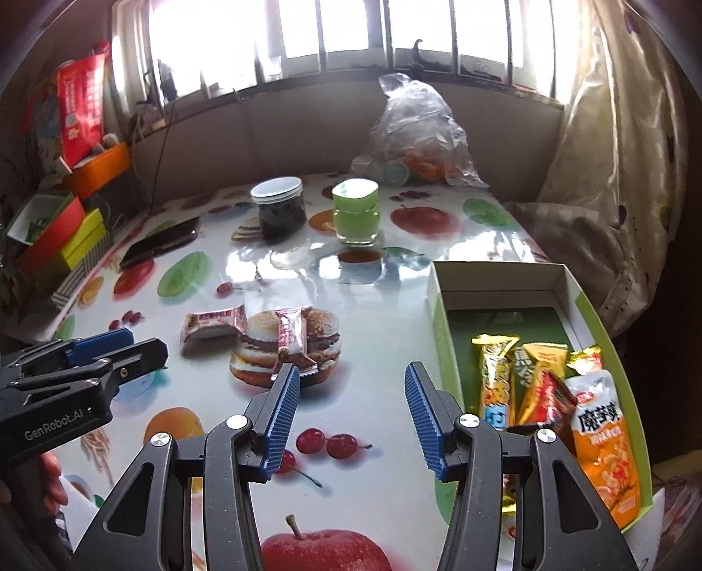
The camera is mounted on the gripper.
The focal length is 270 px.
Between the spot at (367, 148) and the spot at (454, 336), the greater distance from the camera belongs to the spot at (367, 148).
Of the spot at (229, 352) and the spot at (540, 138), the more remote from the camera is the spot at (540, 138).
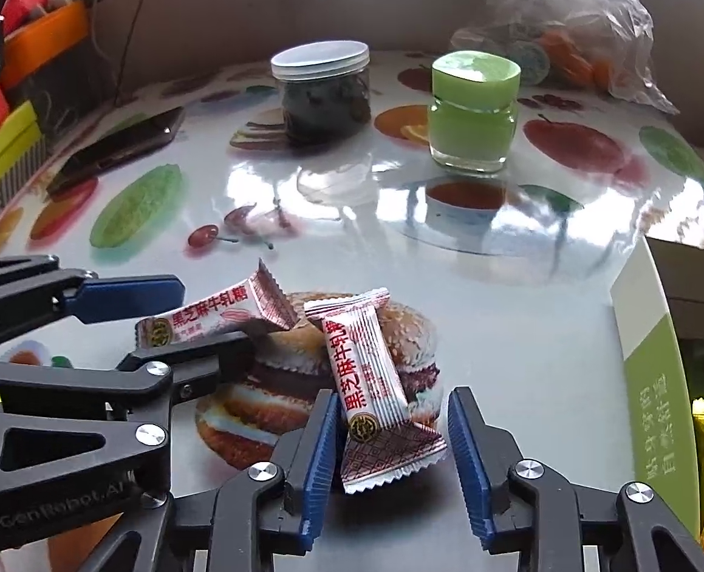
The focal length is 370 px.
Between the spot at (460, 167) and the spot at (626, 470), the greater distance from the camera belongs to the spot at (460, 167).
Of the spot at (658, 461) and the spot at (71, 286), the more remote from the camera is the spot at (71, 286).
